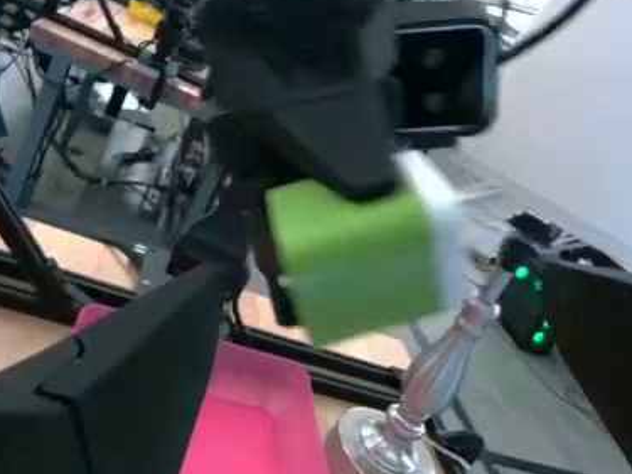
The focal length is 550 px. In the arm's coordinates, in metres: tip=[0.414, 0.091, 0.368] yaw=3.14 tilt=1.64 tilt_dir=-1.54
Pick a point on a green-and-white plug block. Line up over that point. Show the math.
Green-and-white plug block: pixel (371, 255)
Going straight down, the gripper lands at: (390, 287)
Error right in the picture ≈ -0.005 m
Error up in the picture ≈ 0.004 m
Picture right, in the arm's axes = (cos(yaw), sin(yaw)) = (cos(3.14), sin(3.14)) = (-1.000, 0.002)
Picture up, in the arm's axes = (-sin(yaw), cos(yaw)) = (-0.002, -1.000)
Move = error right * picture right + error up * picture up = -0.005 * (-1.000, 0.002) + 0.004 * (-0.002, -1.000) = (0.005, -0.004) m
Target = tip + move = (0.414, 0.091) + (0.005, -0.004) = (0.419, 0.087) m
Distance to move = sqrt(0.005^2 + (-0.004)^2) = 0.006 m
Lined up to begin with (within 0.02 m)? 0.006 < 0.02, so yes
